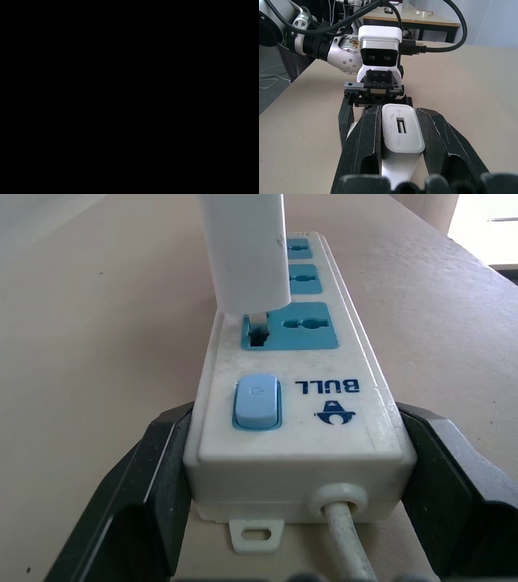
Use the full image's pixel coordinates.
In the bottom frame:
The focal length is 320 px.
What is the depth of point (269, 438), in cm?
8.0
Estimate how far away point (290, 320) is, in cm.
12.3
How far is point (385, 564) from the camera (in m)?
0.089
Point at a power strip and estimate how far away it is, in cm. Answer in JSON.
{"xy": [323, 412], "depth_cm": 8.6}
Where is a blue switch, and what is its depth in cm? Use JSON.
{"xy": [257, 402], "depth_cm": 8.5}
